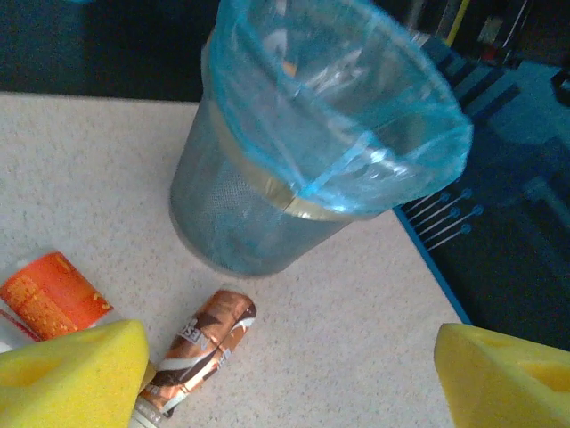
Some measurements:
### How far away from the viewer does the brown-labelled bottle at column 200, row 342 sit?
Estimated at 34.0 centimetres.

### Is the speckled beige tabletop at column 356, row 331 farther from the camera than the orange-labelled bottle at column 49, row 295, or is it the other way around?
The speckled beige tabletop is further away.

### Is the spot at column 371, row 275 in front of the spot at column 97, row 376, as seen from the camera? Yes or no?
No

### Tell me how far into the scene the spot at column 320, row 25 sits, measured from the camera.
Close to 36.3 centimetres.

